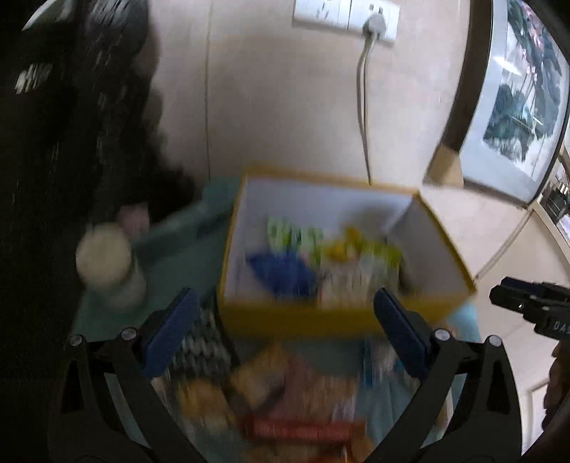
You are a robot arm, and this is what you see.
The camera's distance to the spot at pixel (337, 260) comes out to 13.5 inches.
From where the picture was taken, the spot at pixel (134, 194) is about 12.9 inches away.
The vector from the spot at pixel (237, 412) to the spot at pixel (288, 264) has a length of 8.2 inches.
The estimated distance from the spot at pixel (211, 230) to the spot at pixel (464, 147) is 21.3 inches.
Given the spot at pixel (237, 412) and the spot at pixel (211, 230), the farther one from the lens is the spot at pixel (211, 230).
